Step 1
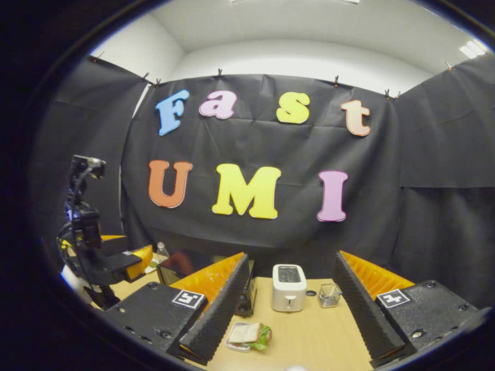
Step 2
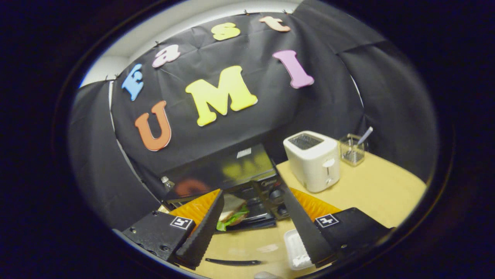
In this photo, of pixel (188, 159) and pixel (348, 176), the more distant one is pixel (188, 159).
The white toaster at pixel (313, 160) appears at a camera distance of 28.1 centimeters.
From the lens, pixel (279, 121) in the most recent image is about 60.2 centimeters away.
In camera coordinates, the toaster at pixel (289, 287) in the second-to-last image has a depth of 46.4 centimeters.
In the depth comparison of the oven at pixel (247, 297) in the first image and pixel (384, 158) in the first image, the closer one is the oven at pixel (247, 297) in the first image.
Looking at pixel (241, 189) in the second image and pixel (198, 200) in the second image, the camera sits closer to pixel (198, 200) in the second image.
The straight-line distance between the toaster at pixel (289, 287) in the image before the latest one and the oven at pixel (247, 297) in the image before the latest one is 14.4 centimeters.
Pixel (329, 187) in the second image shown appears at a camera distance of 30.8 centimeters.
